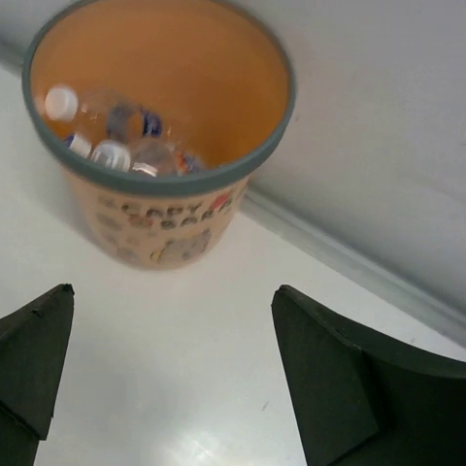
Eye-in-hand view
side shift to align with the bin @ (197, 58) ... 26 mm right
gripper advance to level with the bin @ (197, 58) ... 357 mm
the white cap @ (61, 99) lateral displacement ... 105 mm left
